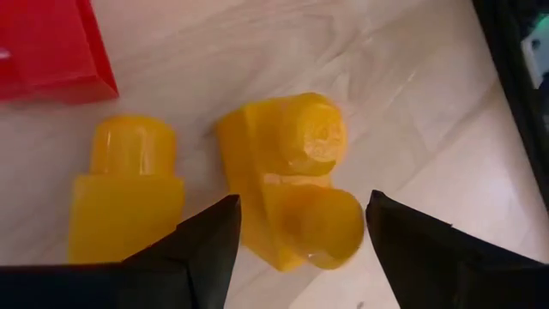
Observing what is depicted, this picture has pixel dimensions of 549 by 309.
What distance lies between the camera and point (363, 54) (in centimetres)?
18.1

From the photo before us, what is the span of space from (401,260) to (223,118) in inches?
3.44

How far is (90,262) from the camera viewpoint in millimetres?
88

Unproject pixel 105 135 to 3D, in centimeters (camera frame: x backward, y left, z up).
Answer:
(-9.4, 5.8, 0.7)

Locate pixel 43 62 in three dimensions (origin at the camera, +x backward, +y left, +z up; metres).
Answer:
(-0.079, 0.067, 0.027)

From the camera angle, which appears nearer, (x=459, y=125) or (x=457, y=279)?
(x=457, y=279)

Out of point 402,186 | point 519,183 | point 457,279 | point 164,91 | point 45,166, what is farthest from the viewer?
point 519,183

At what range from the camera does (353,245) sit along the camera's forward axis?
9.2cm

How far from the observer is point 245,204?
0.12 m

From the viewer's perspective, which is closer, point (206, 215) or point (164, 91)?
point (206, 215)

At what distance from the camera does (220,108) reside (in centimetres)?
13.5

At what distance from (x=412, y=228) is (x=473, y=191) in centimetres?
20.9

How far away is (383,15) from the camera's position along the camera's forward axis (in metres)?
0.19

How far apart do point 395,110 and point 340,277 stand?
11.7cm

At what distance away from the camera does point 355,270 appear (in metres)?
0.17

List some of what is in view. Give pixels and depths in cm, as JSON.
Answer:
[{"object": "red block", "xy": [47, 43], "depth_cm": 7.9}, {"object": "two-stud yellow block", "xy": [292, 175], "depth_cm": 10.0}]

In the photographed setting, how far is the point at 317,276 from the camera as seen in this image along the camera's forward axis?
0.16 meters

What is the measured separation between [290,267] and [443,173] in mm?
174
